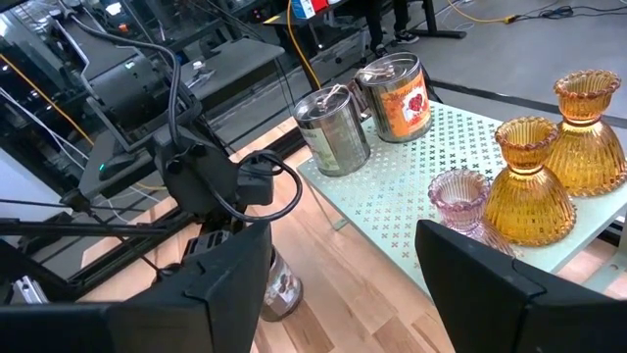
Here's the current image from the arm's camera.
The orange label at 406,101 width? Give it in centimeters.
=> 5.5
From where this photo was taken, how far away is the orange label at 406,101? Give it in centimeters.
=> 38.1
